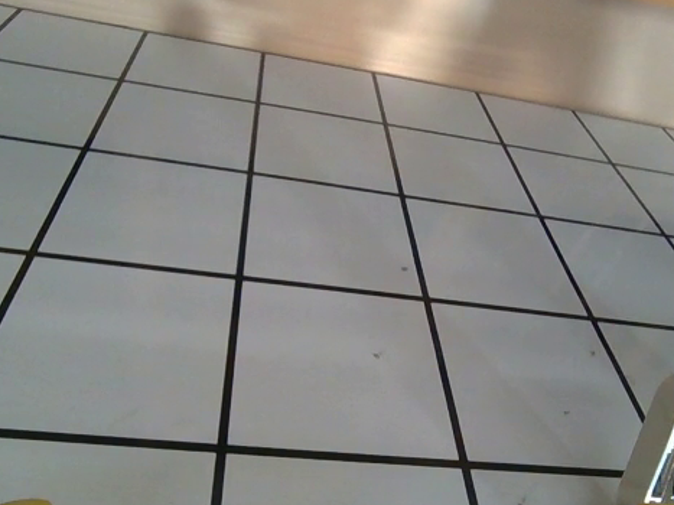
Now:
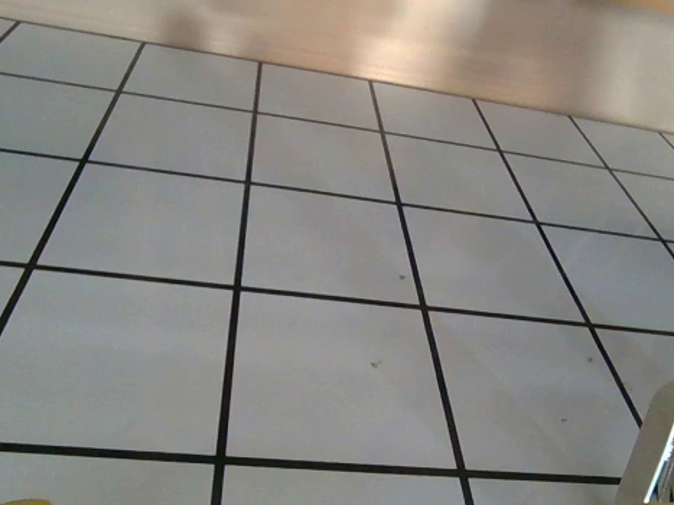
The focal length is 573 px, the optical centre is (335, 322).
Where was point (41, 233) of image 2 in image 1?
[42, 220]
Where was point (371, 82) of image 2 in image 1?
[375, 75]
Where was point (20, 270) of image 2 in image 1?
[21, 257]
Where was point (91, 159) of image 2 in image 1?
[93, 147]
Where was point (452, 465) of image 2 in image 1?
[454, 456]
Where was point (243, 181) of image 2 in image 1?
[245, 171]
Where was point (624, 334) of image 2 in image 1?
[626, 327]
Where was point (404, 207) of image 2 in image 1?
[407, 199]
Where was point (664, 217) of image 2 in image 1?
[667, 212]
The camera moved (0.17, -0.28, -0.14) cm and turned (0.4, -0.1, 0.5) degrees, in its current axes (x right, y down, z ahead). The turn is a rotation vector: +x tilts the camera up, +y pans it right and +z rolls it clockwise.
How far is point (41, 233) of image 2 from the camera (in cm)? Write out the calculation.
Same point in image 1: (42, 220)
Lens distortion: small
Corrected for the turn = (42, 220) rotated by (-0.4, 0.1, -0.5) degrees = (43, 227)
Shift in y = 227 − 233 = -6 px, too small to triangulate
Depth ≈ 29.3 cm
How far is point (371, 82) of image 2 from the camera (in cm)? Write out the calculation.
Same point in image 1: (375, 75)
Lens distortion: small
Corrected for the turn = (375, 75) rotated by (-0.4, 0.1, -0.5) degrees = (374, 79)
Shift in x = 374 − 371 = 3 px, too small to triangulate
Depth ≈ 51.6 cm
